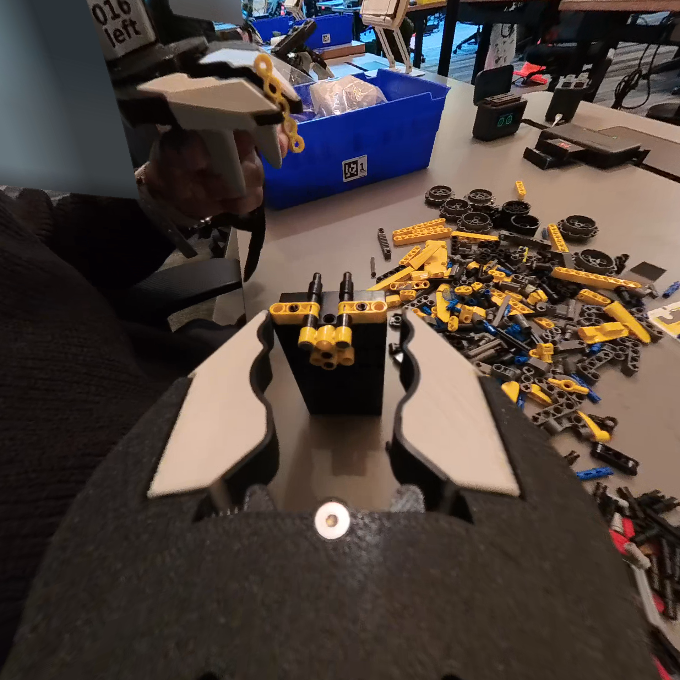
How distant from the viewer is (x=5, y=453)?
12.3 centimetres

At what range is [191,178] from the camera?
221 millimetres

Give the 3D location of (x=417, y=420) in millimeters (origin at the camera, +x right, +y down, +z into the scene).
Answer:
(21, 22, 77)

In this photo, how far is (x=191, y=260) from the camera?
148.8 centimetres

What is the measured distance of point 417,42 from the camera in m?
3.317

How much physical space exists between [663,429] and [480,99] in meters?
0.591

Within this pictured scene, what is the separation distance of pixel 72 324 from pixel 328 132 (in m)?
0.362

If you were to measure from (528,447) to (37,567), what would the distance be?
0.605 ft

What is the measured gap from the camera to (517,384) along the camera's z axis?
210 millimetres

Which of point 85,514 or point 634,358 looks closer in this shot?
point 85,514

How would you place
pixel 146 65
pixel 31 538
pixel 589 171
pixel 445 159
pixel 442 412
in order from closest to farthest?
pixel 442 412 < pixel 31 538 < pixel 146 65 < pixel 589 171 < pixel 445 159

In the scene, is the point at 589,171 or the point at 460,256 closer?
the point at 460,256

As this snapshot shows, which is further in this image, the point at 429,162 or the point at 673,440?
the point at 429,162

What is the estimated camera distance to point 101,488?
0.061 metres

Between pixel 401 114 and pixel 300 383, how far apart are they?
41.5cm

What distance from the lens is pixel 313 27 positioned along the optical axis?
38.13 inches

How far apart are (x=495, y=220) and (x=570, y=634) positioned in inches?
15.58

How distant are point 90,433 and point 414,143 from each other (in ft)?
1.679

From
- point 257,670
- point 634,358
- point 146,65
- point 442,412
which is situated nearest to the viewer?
point 257,670

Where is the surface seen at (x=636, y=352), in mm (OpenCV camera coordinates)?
(230, 10, 222)

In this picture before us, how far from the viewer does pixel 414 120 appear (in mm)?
408

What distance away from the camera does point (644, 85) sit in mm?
2796

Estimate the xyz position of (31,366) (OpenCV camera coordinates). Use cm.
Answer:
(-16.3, 1.4, 15.1)
